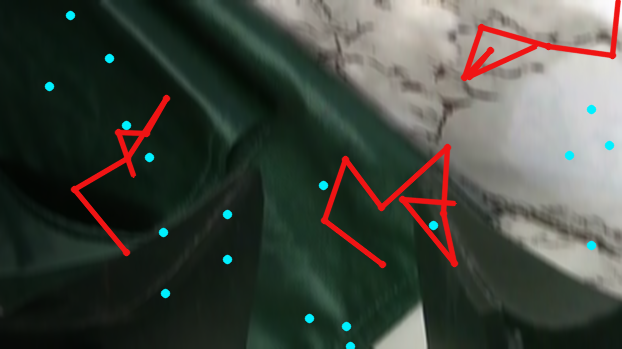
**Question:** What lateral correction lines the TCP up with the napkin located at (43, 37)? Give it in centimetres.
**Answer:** left by 10.1

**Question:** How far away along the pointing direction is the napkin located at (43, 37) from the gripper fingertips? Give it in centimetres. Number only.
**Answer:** 7.1

